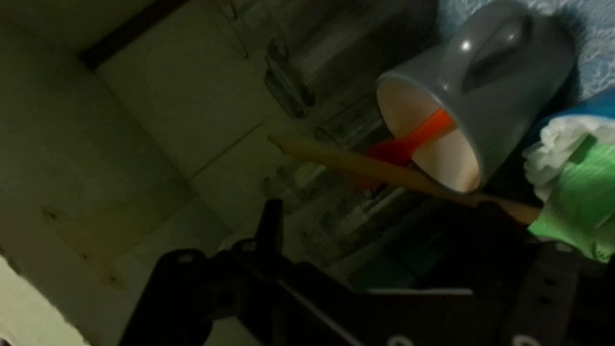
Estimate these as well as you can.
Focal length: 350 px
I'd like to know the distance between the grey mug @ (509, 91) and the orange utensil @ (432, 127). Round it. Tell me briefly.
~7 centimetres
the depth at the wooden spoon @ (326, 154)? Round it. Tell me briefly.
About 25 centimetres from the camera.
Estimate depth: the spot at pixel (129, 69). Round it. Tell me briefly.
About 41 centimetres.
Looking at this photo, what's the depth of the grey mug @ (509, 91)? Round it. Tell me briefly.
Maybe 20 centimetres.
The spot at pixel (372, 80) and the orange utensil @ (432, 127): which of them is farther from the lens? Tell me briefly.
I'd go with the spot at pixel (372, 80).
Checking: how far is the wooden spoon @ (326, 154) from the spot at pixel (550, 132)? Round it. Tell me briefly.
About 14 centimetres, straight-line.
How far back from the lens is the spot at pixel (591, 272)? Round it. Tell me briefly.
Looks like 11 centimetres.
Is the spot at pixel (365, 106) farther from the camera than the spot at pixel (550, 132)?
Yes
